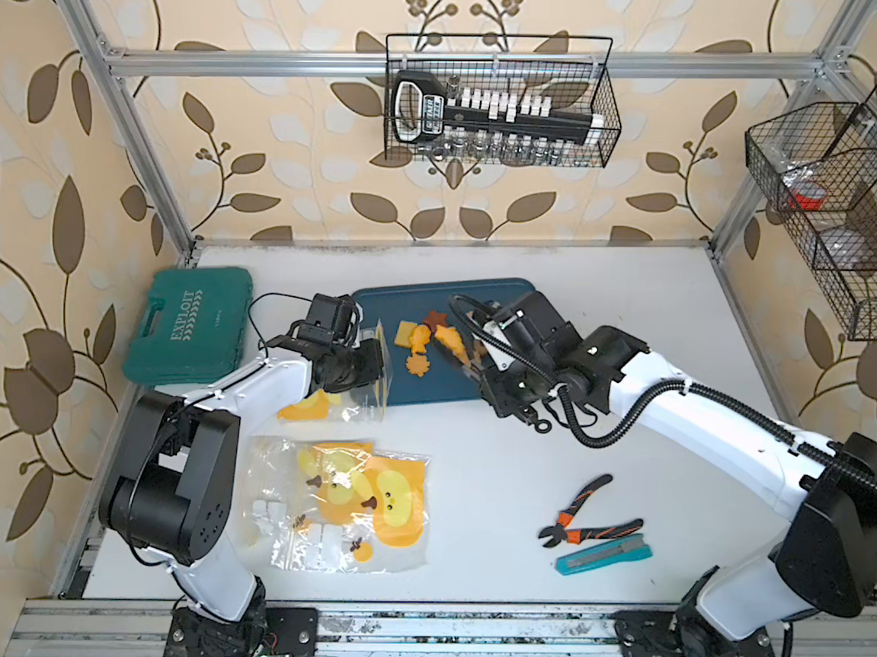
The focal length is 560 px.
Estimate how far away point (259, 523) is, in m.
0.823
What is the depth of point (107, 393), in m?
0.993
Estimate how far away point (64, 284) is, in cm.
87.3
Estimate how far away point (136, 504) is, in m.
0.443
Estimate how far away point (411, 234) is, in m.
1.258
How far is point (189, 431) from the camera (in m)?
0.517
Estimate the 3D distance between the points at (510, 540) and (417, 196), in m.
0.679
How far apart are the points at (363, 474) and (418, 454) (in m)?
0.093
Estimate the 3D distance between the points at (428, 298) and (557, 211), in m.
0.342
